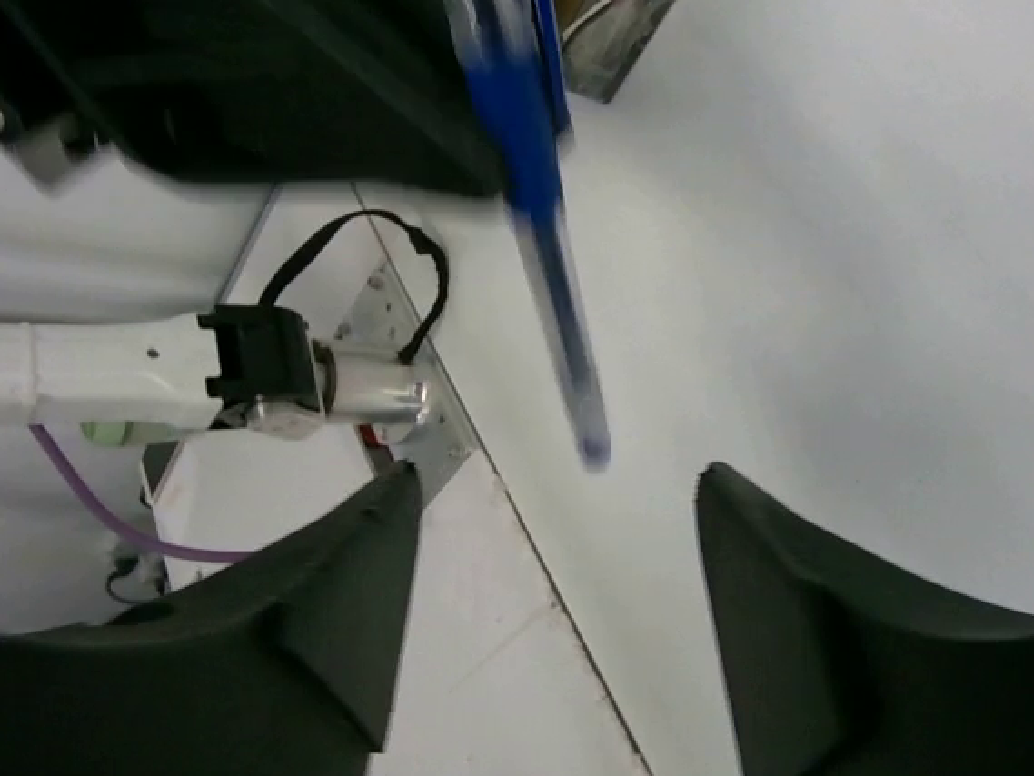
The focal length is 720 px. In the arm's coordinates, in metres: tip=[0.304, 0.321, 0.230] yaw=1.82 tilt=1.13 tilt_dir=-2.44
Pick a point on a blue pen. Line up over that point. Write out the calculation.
Blue pen: at (517, 89)
Spot straight below the gripper: (921, 452)
Error right in the picture ≈ 0.028 m (as if seen from straight overhead; perspective puts the point's pixel left of the landing spot)
Error up in the picture ≈ 0.059 m
Picture right, in the arm's axes = (cos(yaw), sin(yaw)) = (cos(1.82), sin(1.82)) = (-0.247, 0.969)
Picture up, in the arm's axes = (-sin(yaw), cos(yaw)) = (-0.969, -0.247)
Move = error right * picture right + error up * picture up = 0.028 * (-0.247, 0.969) + 0.059 * (-0.969, -0.247) = (-0.064, 0.013) m
Target = tip + move = (0.304, 0.321) + (-0.064, 0.013) = (0.240, 0.334) m
Distance to move = sqrt((-0.064)^2 + 0.013^2) = 0.065 m
Lined up to begin with (within 0.02 m)? 0.065 >= 0.02, so no
